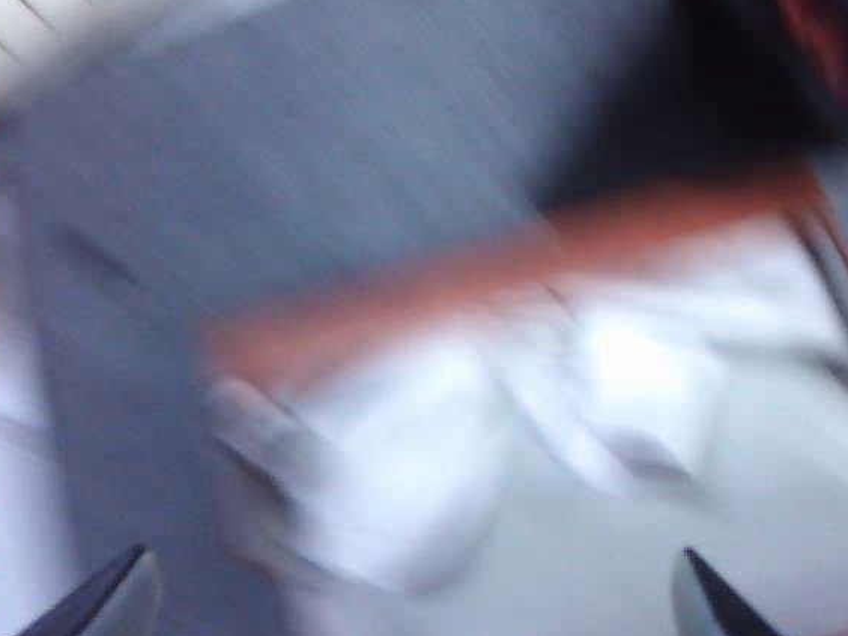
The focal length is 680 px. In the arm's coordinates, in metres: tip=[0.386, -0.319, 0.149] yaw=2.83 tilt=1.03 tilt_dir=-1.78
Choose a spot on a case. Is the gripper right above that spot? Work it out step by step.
Case: at (436, 284)
Going straight down, the gripper lands at: (492, 612)
Offset right in the image ≈ -0.009 m
Offset up in the image ≈ 0.072 m
Image right, in the arm's axes = (cos(yaw), sin(yaw)) = (cos(2.83), sin(2.83)) = (-0.952, 0.307)
Image up, in the arm's axes = (-sin(yaw), cos(yaw)) = (-0.307, -0.952)
Move = offset right * image right + offset up * image up = -0.009 * (-0.952, 0.307) + 0.072 * (-0.307, -0.952) = (-0.014, -0.071) m
Target = tip + move = (0.386, -0.319) + (-0.014, -0.071) = (0.372, -0.390) m
Length of the move = sqrt((-0.014)^2 + (-0.071)^2) = 0.072 m
Lined up (within 0.02 m)? 0.072 >= 0.02, so no
